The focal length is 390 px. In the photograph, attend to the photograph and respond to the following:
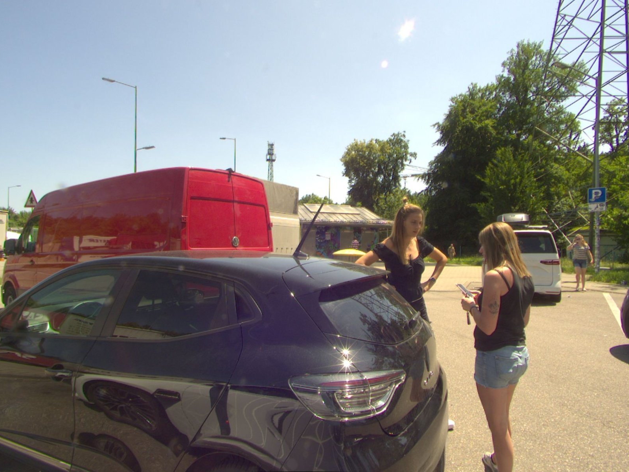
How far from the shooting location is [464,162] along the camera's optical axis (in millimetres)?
53401

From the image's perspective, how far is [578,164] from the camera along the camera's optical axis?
53828 millimetres

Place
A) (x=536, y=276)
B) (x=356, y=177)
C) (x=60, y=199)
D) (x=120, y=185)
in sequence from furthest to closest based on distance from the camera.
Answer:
(x=356, y=177), (x=60, y=199), (x=120, y=185), (x=536, y=276)

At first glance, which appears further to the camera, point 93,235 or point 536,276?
point 93,235

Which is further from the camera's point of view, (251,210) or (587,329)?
(587,329)

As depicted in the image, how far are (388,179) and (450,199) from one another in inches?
662

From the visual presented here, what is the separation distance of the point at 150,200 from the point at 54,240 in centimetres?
293

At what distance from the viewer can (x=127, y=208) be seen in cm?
553

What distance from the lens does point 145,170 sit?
5.38 meters

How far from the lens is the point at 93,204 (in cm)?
611

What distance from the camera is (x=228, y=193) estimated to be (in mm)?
5452

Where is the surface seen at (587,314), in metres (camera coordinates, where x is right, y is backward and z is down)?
(5.90, -8.58, 1.63)

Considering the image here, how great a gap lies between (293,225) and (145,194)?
14.8 feet

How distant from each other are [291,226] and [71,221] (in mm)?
4584

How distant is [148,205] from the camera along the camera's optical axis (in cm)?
524

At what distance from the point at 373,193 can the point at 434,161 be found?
11.8 m

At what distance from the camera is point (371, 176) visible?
216ft

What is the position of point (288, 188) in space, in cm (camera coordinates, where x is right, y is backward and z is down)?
(-63, -928, -109)

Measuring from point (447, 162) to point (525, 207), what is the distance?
19.7 m

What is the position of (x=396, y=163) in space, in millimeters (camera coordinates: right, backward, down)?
(13257, -63932, -11367)

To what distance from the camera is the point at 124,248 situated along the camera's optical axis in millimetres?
5440

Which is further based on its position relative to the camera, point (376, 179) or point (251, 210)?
point (376, 179)

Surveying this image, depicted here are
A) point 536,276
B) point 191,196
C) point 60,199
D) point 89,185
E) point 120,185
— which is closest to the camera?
point 536,276
